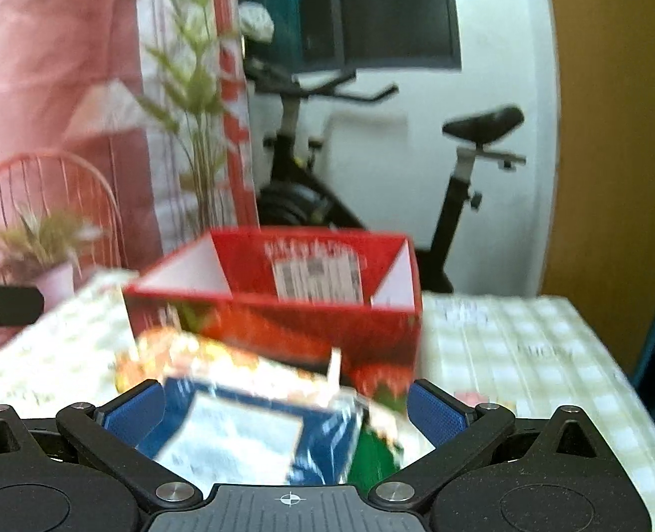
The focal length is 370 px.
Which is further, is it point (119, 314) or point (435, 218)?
point (435, 218)

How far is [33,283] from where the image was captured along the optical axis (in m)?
0.58

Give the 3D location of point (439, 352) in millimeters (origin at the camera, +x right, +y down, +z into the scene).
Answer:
(150, 111, 470)

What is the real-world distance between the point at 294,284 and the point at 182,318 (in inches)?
9.15

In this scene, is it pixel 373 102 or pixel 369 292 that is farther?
pixel 373 102

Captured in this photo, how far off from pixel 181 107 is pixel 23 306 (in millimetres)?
893

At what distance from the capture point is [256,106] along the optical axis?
1.32 m

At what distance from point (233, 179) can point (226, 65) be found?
36.3 cm

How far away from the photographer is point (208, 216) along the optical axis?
1.03 m

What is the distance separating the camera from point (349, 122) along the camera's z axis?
1.38m

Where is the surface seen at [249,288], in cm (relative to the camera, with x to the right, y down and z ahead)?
(-12.3, 3.4, 58.2)

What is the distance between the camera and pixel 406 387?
33.7 centimetres

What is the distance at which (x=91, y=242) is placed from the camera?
0.70 metres

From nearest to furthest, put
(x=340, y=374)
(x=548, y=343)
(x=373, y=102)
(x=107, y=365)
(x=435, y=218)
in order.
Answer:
(x=340, y=374) → (x=107, y=365) → (x=548, y=343) → (x=373, y=102) → (x=435, y=218)

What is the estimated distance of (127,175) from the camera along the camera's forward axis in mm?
766

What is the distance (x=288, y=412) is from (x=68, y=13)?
86.1cm

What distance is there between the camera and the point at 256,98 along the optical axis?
4.313ft

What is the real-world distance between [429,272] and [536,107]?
2.298 feet

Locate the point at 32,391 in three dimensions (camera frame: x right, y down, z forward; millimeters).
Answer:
(-387, 161, 361)

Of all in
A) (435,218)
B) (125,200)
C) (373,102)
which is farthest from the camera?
(435,218)

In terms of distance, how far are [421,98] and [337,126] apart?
353 mm

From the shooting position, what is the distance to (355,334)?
325mm

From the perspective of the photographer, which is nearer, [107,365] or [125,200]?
[107,365]
